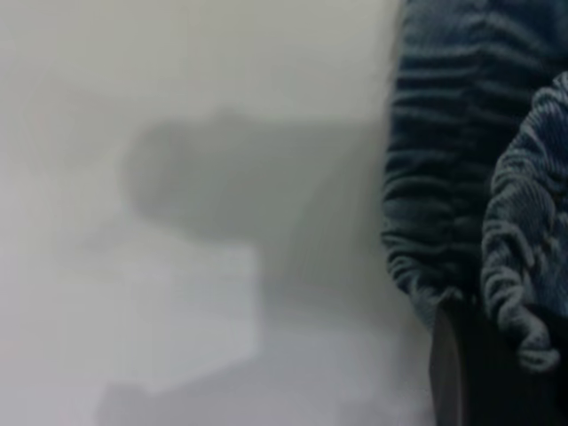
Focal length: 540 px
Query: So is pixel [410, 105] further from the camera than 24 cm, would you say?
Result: no
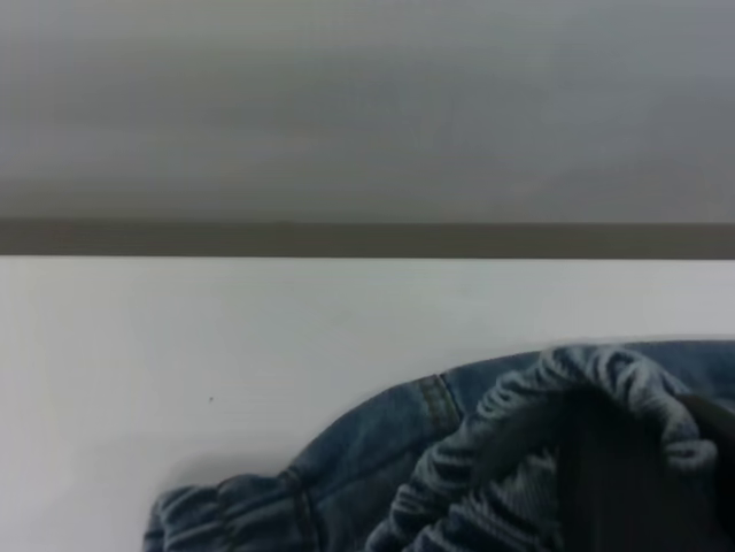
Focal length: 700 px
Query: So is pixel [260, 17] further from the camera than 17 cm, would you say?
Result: yes
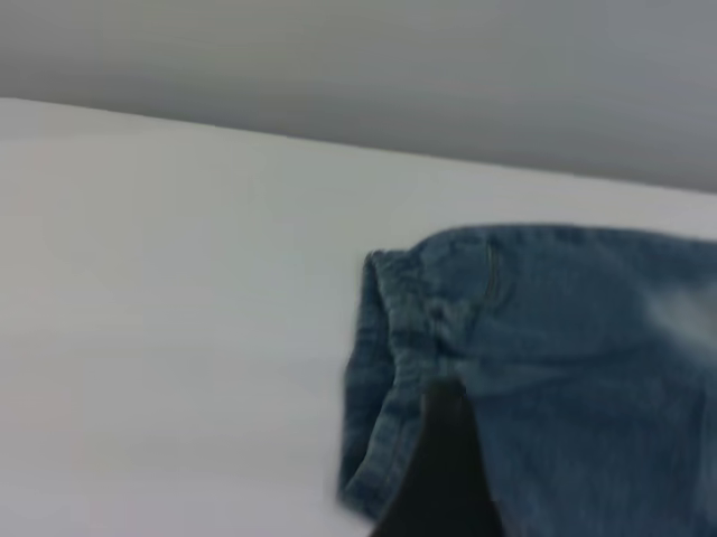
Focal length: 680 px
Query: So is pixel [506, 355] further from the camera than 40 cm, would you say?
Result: yes
